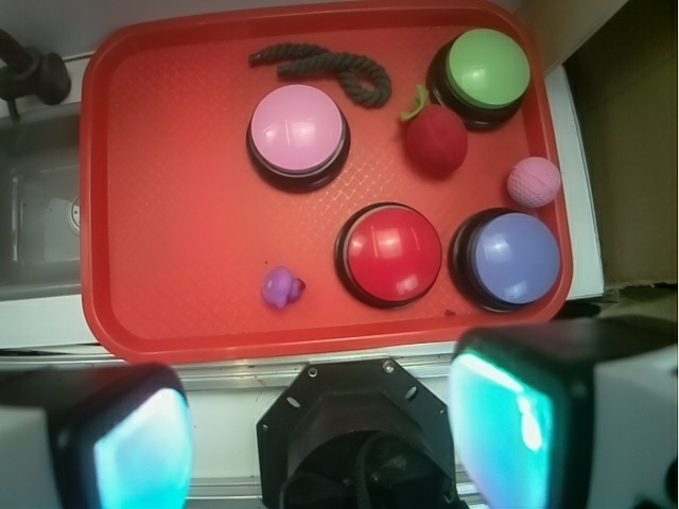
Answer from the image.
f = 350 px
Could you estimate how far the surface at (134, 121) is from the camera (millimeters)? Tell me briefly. The camera is 299mm from the surface at (134, 121).
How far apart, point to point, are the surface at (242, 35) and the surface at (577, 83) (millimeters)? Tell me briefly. roughly 327mm
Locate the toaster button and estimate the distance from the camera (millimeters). I can't spot any toaster button.
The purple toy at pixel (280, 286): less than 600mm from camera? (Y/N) Y
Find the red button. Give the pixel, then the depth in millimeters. (389, 255), 264mm
